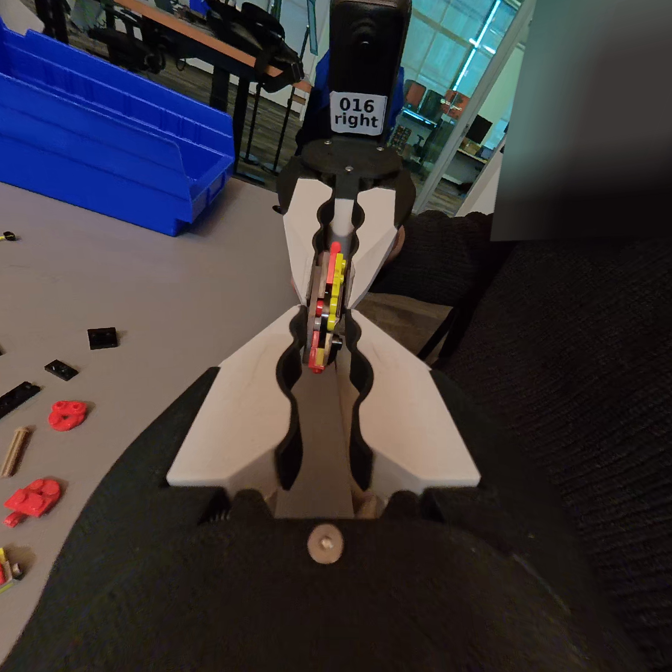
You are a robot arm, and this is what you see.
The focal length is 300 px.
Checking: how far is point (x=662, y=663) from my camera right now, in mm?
130 millimeters.

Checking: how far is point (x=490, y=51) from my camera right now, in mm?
4757 millimeters.

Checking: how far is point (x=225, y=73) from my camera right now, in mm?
1309 millimeters.

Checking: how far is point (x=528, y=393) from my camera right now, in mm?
215 millimeters.

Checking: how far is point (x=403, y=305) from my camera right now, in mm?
1961 millimeters.

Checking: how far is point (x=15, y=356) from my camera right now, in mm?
188 millimeters.

